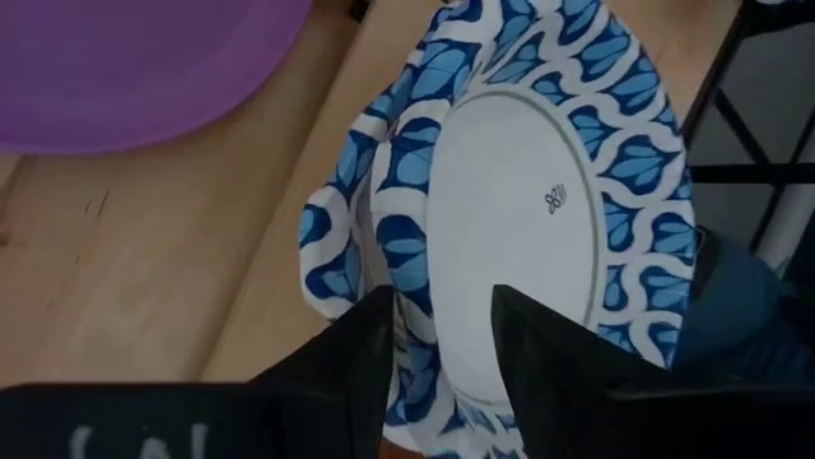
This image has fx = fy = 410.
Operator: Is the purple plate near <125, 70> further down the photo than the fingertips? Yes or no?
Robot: No.
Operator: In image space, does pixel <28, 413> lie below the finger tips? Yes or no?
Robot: Yes.
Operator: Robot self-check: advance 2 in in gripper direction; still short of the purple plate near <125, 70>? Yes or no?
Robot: yes
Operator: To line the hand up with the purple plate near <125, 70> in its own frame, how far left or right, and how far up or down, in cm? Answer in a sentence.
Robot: The in-plane displacement from the gripper axis to the purple plate near <125, 70> amounts to 12.7 cm left and 6.1 cm up.
